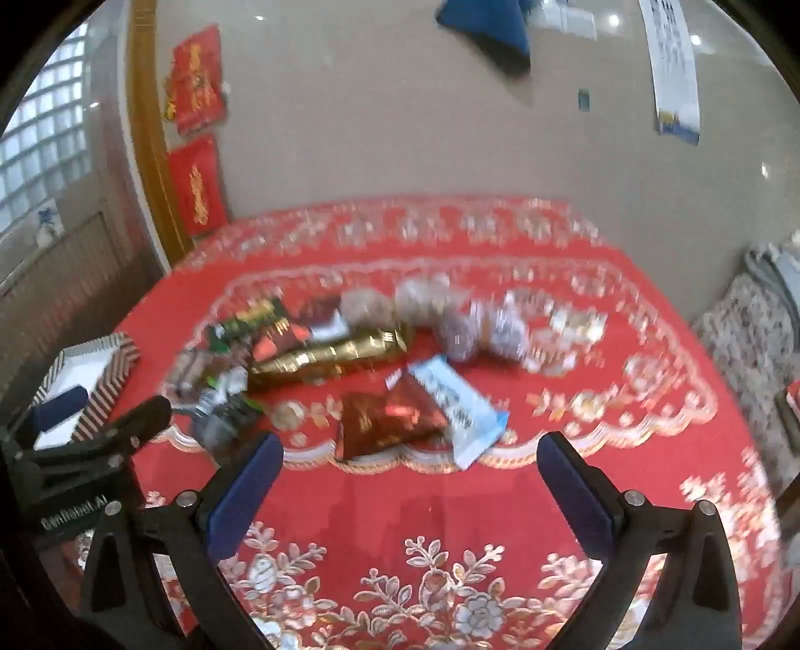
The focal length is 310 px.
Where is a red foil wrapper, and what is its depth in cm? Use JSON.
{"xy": [376, 423], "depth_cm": 18.4}
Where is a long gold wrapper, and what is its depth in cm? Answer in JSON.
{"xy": [370, 348], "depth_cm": 25.1}
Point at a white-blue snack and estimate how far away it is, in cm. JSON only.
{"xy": [476, 425], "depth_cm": 19.0}
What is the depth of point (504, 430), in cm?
20.5
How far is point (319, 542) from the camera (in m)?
0.153
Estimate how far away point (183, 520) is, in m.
0.053
